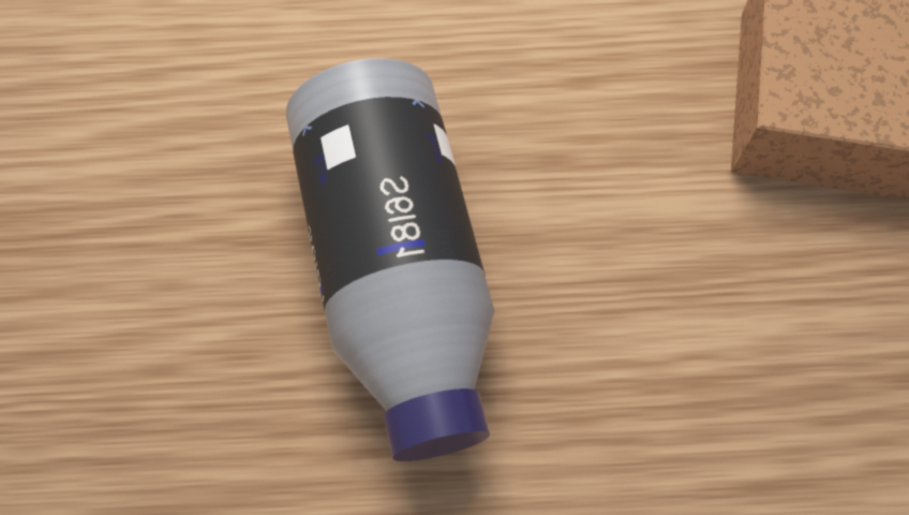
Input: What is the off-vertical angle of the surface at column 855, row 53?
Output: About 90 degrees.
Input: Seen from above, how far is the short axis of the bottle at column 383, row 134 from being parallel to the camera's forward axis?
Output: About 76 degrees.
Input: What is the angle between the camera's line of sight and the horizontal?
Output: About 68 degrees.
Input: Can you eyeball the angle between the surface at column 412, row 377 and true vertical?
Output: About 58 degrees.
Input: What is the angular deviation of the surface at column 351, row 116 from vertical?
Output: About 81 degrees.
